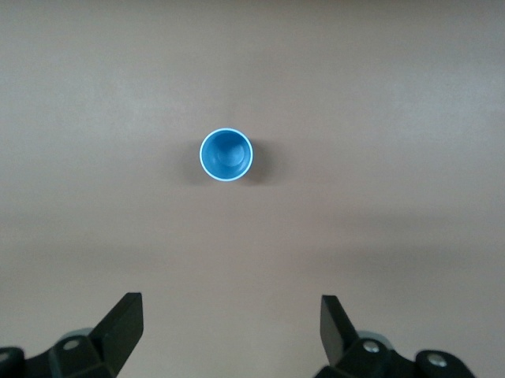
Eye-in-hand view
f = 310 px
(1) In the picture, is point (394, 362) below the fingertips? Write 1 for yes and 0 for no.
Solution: 1
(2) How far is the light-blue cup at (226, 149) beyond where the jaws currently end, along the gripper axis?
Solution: about 40.4 centimetres
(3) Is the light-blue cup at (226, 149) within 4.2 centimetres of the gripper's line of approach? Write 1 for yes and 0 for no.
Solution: 0
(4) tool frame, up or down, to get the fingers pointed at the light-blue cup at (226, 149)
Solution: up
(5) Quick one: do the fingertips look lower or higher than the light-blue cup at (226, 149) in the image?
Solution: lower
